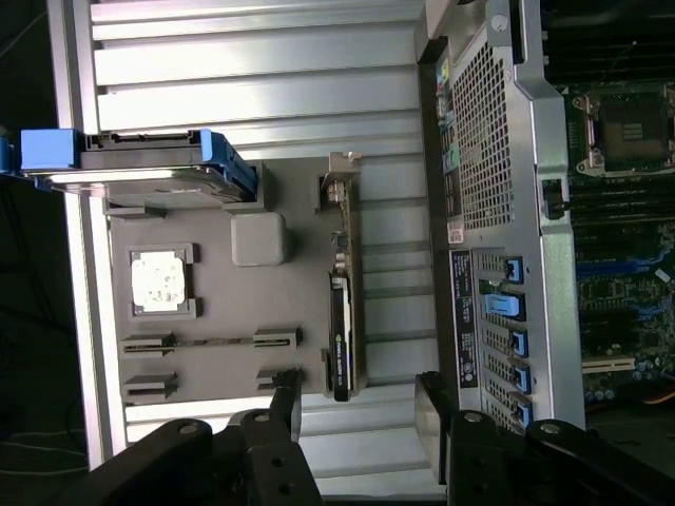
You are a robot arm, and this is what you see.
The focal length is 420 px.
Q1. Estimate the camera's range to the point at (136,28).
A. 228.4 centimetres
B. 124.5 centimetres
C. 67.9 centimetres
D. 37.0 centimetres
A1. D

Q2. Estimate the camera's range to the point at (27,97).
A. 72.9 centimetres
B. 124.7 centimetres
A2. B

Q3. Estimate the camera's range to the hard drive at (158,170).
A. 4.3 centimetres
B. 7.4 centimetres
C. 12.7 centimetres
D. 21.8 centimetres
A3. D

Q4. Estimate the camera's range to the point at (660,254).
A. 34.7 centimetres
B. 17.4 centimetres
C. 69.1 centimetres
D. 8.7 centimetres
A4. A

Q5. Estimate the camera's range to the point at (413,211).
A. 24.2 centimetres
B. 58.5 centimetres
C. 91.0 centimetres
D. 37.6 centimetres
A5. D

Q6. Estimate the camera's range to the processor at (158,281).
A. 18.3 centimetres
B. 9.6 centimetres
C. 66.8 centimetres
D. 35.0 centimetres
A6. D

